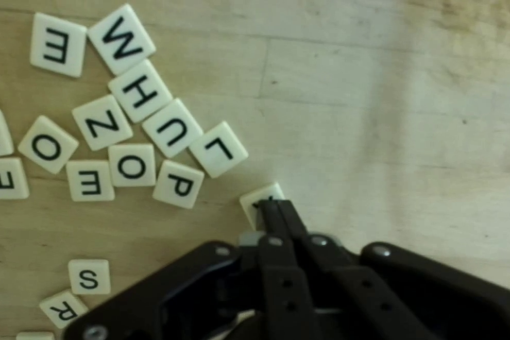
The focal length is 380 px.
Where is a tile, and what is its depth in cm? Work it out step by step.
Location: (49, 145)
Endpoints: (35, 162), (61, 127)
Apparent size = sqrt((61 - 35)^2 + (162 - 127)^2) = 44 px
True size ≈ 1.9 cm
Distance from the camera = focal length * true size / apparent size = 380 * 1.9 / 44 = 16.4 cm
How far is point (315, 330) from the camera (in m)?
0.08
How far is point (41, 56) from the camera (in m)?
0.14
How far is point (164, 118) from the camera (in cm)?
15.1
